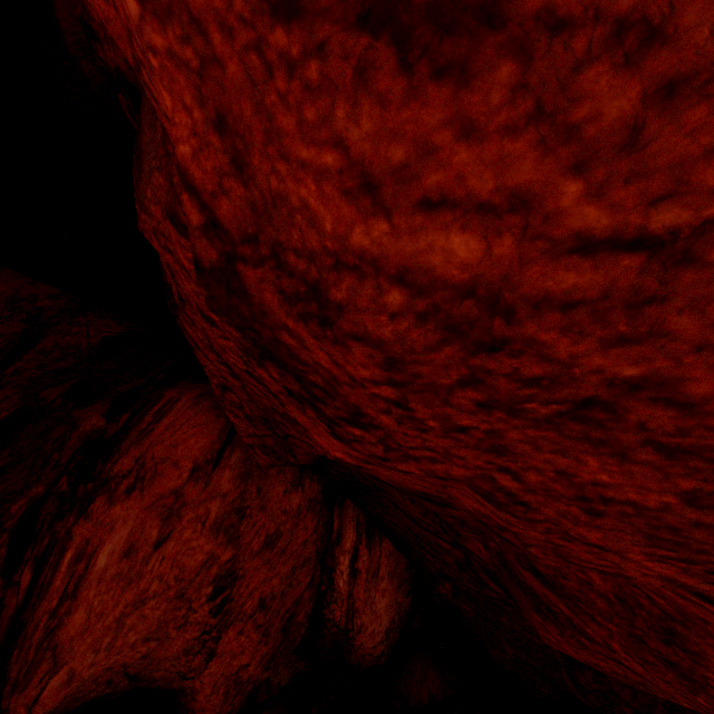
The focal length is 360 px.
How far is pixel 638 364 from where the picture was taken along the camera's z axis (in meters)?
0.98

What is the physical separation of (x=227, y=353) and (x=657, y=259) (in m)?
3.56

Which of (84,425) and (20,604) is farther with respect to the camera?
(84,425)

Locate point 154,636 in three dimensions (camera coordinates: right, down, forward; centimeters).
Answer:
(-293, 405, 517)

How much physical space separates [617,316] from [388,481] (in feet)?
8.95

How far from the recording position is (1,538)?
5184 millimetres

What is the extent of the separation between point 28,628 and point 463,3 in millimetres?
7512

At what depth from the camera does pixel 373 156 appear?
2.99 feet

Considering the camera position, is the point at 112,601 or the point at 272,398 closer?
the point at 272,398

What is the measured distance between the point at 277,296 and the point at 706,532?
1815 millimetres

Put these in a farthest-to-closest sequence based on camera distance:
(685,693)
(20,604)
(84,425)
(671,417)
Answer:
(84,425), (20,604), (685,693), (671,417)

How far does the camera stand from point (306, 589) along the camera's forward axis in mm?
6055

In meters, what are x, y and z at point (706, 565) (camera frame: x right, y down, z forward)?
(1.48, 0.88, 1.51)

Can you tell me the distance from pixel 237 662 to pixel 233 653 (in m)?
0.15

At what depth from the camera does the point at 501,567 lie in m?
3.76

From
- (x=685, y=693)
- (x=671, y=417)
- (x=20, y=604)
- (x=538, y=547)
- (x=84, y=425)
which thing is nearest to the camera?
(x=671, y=417)

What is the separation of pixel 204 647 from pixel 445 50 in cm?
719

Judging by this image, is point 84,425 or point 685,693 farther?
point 84,425

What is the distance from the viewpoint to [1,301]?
6.68 metres

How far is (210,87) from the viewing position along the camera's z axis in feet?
3.83

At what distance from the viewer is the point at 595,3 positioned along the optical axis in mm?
648

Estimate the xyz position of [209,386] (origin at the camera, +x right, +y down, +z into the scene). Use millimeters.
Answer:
(-2674, 535, 6457)

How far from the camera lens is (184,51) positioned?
1.16 metres
